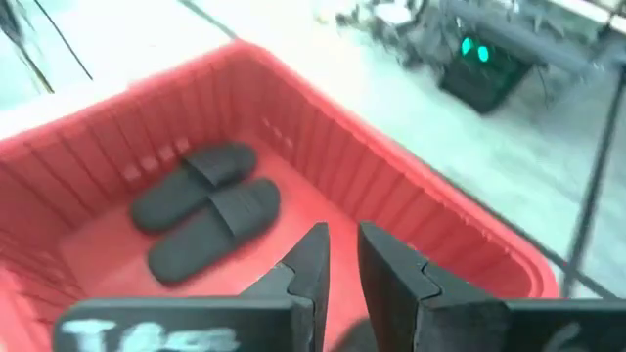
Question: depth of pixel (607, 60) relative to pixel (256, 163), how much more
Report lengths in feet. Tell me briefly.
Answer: Something like 5.2 ft.

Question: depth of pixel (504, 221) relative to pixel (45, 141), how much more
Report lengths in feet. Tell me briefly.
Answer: Something like 5.1 ft.

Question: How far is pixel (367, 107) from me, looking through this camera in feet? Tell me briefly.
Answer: 7.8 ft.

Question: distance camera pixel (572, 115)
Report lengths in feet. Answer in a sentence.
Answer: The depth is 9.6 ft.

